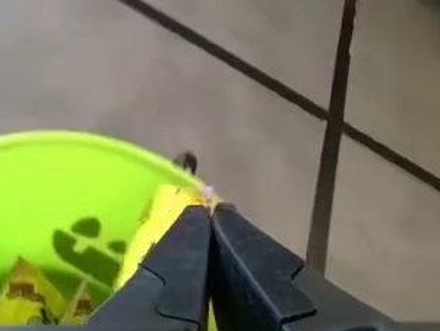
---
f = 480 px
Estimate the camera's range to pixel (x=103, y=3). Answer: 1.62 meters.
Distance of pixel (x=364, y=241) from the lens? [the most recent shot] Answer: 1.68 meters.
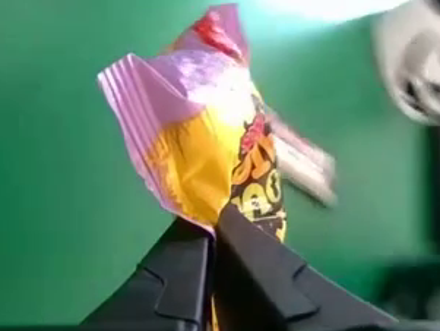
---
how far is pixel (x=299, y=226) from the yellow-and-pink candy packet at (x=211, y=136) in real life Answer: 0.19 meters.
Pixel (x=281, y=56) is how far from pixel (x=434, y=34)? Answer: 0.16 meters.
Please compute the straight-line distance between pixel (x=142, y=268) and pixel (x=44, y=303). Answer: 0.09 meters.
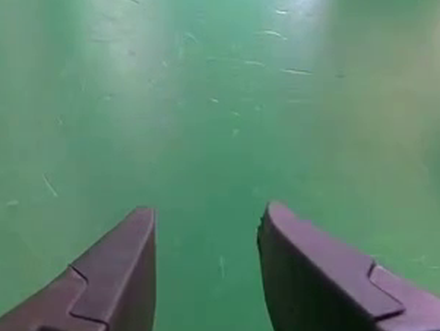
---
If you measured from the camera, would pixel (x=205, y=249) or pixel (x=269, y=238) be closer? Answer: Pixel (x=269, y=238).
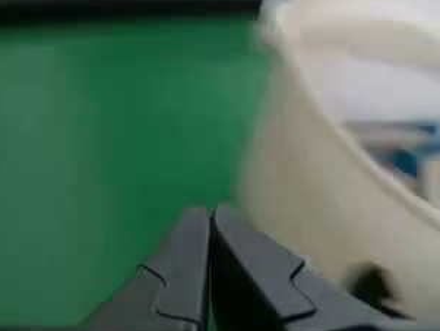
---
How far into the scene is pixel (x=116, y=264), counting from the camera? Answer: 0.21 meters.
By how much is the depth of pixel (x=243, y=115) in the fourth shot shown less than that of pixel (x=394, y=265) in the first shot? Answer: 1.40 meters.
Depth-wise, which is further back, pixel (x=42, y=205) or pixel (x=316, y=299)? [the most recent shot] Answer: Pixel (x=42, y=205).
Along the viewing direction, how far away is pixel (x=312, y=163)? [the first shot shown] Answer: 1.74 meters.
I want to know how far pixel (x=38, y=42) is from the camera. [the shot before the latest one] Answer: 0.24 meters.
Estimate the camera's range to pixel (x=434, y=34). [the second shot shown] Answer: 0.38 meters.
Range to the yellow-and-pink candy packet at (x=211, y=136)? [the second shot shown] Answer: 0.09 meters.
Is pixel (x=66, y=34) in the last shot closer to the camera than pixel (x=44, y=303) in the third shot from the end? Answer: No.
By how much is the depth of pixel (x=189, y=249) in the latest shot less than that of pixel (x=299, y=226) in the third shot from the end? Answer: 0.19 meters.
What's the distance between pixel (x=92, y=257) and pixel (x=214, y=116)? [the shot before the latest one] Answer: 0.17 meters.
